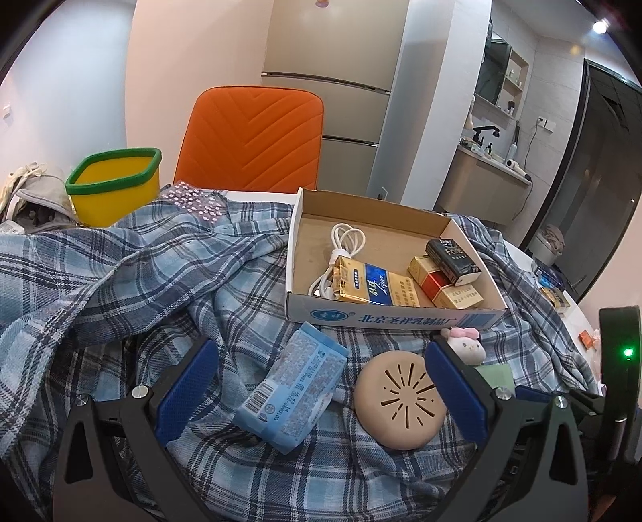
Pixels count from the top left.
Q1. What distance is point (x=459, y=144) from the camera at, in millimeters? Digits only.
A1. 1099

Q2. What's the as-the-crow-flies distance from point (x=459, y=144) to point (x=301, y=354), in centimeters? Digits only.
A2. 144.9

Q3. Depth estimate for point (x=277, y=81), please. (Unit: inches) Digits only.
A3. 28.1

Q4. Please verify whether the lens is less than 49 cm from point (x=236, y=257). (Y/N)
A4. Y

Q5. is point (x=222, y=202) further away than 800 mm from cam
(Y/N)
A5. N

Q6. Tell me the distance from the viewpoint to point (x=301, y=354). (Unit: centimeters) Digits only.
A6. 14.9

